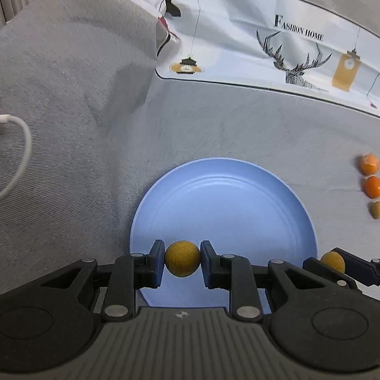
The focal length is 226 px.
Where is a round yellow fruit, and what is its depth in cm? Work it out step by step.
Location: (182, 262)
Edges: (182, 240), (182, 277)
Apparent size = 277 - 240 = 37 px
Real size ≈ 2.2 cm
Distance = focal length × real size / apparent size = 226 × 2.2 / 37 = 13.4 cm
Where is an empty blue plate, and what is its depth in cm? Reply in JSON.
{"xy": [229, 201], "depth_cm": 24.9}
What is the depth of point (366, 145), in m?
0.34
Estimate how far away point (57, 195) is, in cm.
14.9
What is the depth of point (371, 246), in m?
0.24
